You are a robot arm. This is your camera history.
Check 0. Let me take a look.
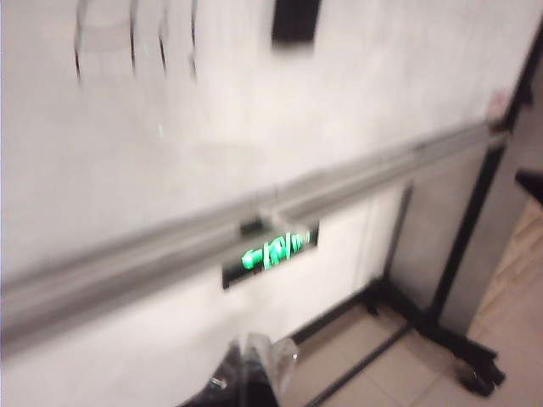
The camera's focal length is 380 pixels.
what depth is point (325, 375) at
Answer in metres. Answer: 1.5m
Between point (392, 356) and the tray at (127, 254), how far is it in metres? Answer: 1.4m
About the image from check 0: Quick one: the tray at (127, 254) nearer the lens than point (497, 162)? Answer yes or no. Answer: yes
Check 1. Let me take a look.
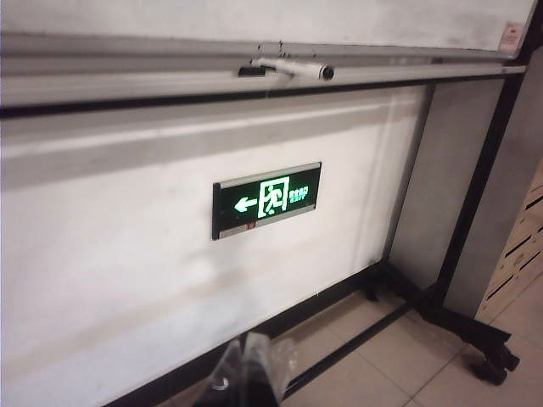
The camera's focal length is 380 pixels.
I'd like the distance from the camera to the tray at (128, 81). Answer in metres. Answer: 0.3m
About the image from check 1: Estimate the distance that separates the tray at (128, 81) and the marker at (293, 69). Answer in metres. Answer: 0.2m
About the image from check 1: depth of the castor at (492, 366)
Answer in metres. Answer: 1.3m
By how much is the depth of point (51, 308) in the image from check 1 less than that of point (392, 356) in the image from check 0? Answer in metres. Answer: 0.9m
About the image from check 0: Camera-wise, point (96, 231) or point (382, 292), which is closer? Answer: point (96, 231)
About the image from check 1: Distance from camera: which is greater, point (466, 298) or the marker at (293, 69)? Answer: point (466, 298)
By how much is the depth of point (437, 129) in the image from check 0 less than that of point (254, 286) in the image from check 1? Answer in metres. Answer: 0.2m
